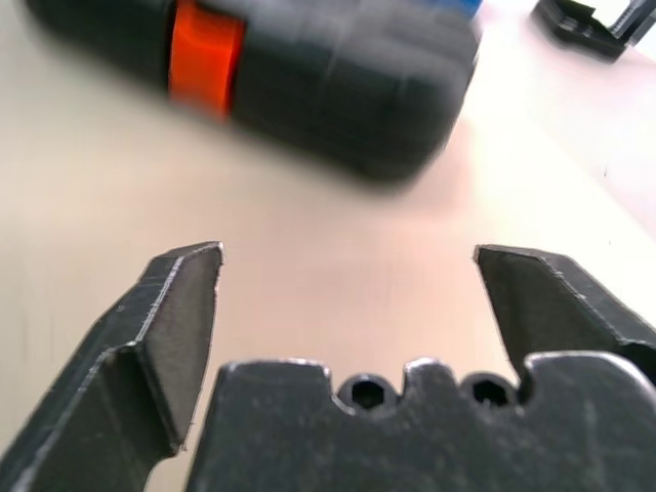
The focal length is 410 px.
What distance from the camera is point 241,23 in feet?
0.54

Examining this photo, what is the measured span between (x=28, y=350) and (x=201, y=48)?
5.13 inches

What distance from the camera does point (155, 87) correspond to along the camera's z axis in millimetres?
199

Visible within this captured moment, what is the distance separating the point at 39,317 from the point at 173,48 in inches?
4.80

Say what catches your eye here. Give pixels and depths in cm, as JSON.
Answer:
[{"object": "case", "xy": [338, 72], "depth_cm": 17.0}]

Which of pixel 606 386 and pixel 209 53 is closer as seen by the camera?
pixel 606 386

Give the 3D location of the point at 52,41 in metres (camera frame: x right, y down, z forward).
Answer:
(-0.141, -0.103, 0.207)

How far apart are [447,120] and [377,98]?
0.04 metres

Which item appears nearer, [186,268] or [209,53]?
[186,268]

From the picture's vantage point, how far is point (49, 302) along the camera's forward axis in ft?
0.42

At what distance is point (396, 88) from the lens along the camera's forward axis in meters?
0.17

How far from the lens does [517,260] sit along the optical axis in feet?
0.28

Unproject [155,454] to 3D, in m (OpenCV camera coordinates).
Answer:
(-0.028, 0.035, 0.065)

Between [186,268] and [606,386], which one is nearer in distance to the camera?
[606,386]

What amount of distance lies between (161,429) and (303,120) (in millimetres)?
145

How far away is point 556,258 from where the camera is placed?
7.7 cm

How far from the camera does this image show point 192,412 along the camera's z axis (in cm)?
7.4

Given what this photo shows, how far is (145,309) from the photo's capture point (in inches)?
2.56
